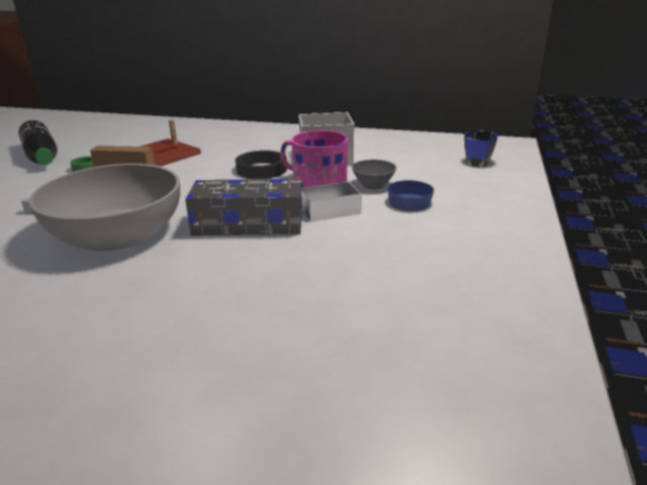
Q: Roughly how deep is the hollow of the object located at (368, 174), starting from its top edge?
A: approximately 0.034 meters
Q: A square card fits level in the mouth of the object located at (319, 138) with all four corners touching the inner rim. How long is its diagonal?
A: approximately 0.095 meters
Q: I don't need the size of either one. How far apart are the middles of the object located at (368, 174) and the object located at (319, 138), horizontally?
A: approximately 0.098 meters
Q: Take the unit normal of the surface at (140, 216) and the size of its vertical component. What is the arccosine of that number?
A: approximately 84 degrees
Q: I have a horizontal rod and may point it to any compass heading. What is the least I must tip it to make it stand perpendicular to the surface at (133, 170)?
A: approximately 8 degrees
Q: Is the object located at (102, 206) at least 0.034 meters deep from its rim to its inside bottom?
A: yes
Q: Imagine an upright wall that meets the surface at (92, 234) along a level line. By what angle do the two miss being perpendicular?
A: approximately 70 degrees
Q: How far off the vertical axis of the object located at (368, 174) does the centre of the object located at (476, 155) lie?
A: approximately 0.240 meters
